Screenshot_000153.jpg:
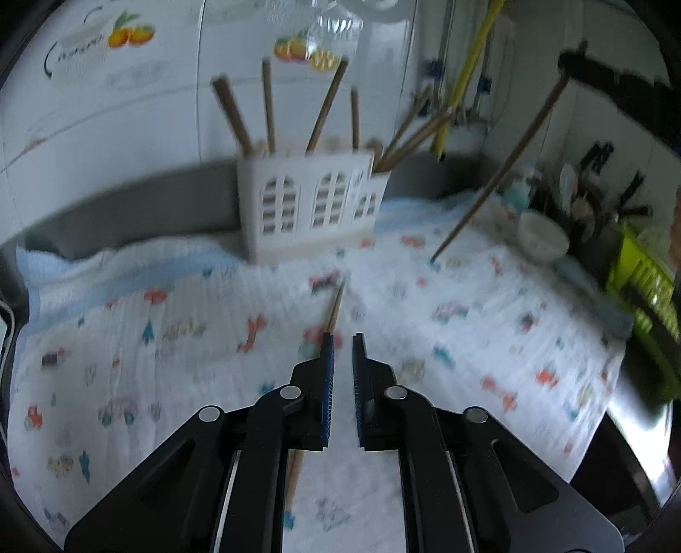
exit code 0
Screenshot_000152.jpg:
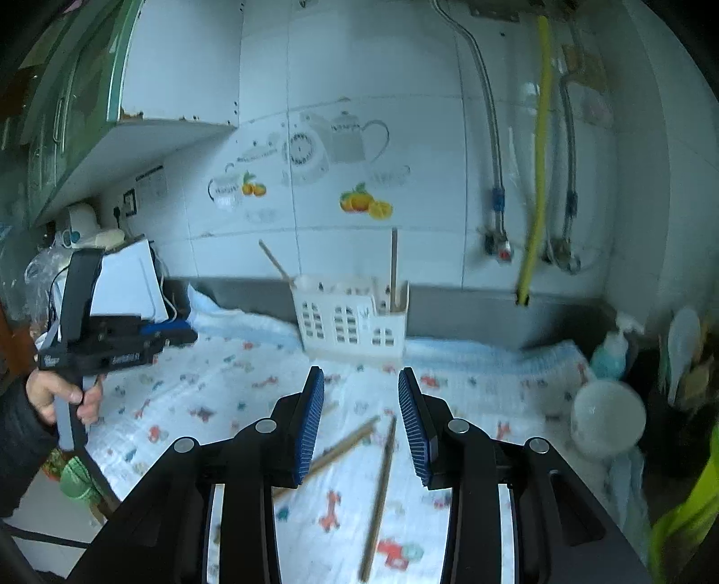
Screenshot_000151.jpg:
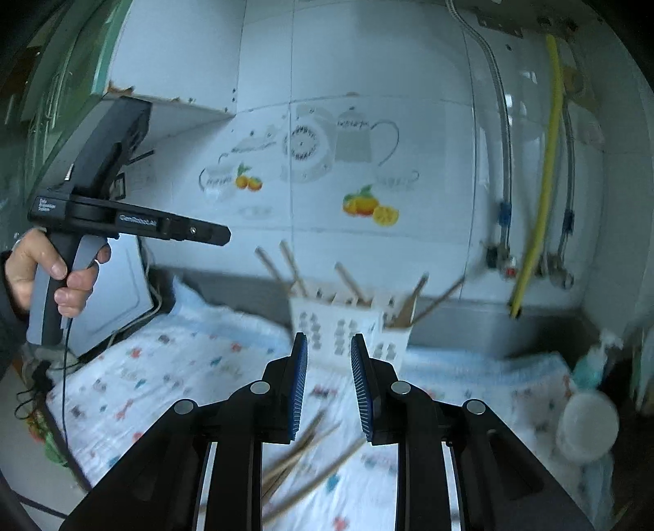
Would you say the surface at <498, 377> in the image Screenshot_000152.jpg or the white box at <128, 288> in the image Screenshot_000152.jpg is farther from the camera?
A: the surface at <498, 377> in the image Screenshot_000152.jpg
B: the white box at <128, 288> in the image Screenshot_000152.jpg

B: the white box at <128, 288> in the image Screenshot_000152.jpg

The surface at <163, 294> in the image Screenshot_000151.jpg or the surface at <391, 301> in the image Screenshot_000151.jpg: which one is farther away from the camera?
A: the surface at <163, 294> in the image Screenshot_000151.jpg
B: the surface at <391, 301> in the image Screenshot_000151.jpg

A: the surface at <163, 294> in the image Screenshot_000151.jpg

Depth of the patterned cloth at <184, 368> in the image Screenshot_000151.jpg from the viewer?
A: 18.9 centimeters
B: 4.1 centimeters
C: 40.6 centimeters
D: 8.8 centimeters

C: 40.6 centimeters

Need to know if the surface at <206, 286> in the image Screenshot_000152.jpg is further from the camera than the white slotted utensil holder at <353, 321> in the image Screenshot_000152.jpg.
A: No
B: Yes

B: Yes

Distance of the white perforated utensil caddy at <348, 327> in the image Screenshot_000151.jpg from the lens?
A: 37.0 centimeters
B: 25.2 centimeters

A: 37.0 centimeters

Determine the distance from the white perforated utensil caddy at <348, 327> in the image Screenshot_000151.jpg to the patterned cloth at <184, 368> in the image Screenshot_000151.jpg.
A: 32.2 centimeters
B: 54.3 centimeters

A: 32.2 centimeters

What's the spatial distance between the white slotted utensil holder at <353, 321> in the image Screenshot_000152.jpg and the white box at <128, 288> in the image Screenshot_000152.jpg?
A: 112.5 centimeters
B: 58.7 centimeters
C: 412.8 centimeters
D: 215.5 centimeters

B: 58.7 centimeters

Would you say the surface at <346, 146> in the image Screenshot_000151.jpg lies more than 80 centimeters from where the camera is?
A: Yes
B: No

B: No

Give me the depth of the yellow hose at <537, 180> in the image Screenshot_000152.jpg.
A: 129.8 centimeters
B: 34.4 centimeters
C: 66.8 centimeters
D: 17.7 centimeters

B: 34.4 centimeters

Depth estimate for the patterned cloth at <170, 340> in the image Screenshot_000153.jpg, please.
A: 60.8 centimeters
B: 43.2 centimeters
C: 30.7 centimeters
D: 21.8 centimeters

D: 21.8 centimeters

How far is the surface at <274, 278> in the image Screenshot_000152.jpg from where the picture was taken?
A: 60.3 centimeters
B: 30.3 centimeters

A: 60.3 centimeters

